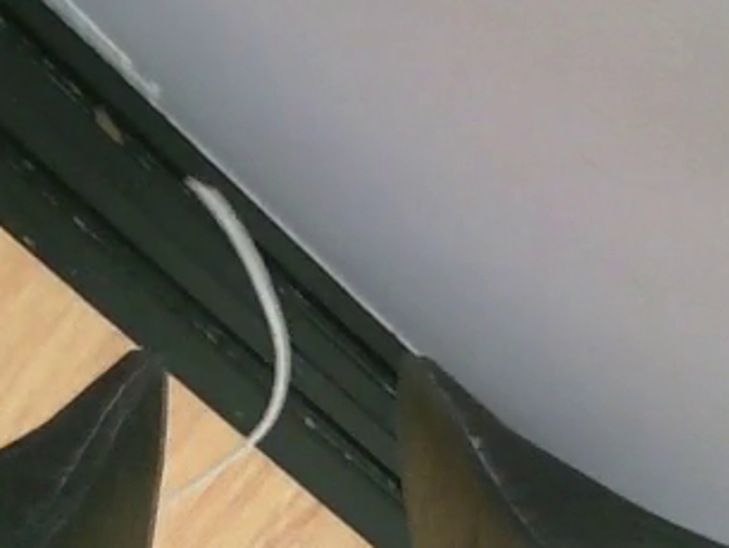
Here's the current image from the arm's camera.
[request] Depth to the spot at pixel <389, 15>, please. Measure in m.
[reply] about 0.217m
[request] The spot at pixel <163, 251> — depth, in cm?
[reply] about 30.1cm
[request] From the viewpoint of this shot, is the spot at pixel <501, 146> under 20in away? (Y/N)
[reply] Y
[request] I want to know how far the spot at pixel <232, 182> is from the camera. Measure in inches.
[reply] about 13.2in
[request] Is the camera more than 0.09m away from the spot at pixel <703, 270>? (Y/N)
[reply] Y
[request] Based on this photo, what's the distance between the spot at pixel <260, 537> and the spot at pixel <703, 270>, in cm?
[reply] about 14.9cm
